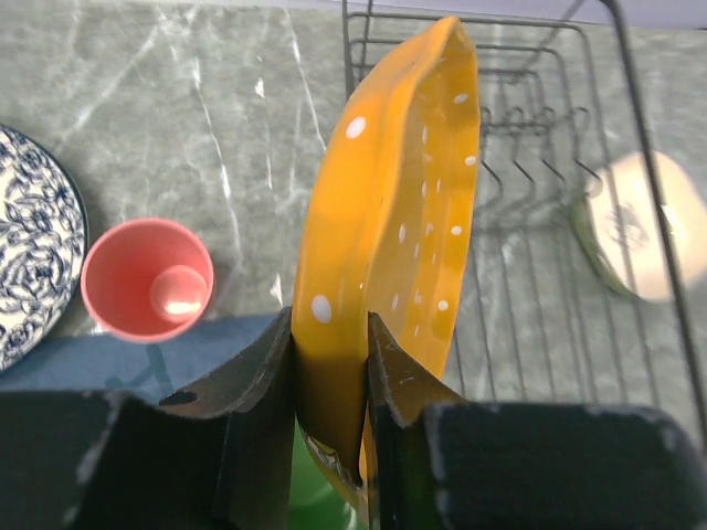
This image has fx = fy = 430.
Estimate the distance between the camera and the point at 538,137. Give it in cm. A rough figure will do.
Approximately 48 cm.
what is distance of the point at 439,183 to the camera
Give it in cm. A rough figure will do.
Approximately 23 cm.
The point at 31,287: how much farther than the point at 222,511 (cm)? A rough figure will do.
27 cm farther.
Quick one: the point at 597,296 or the point at 20,253, which is farther out from the camera?
My answer is the point at 597,296.
Depth estimate for the point at 61,389, please. Give it in cm. A rough figure will do.
Looks like 34 cm.
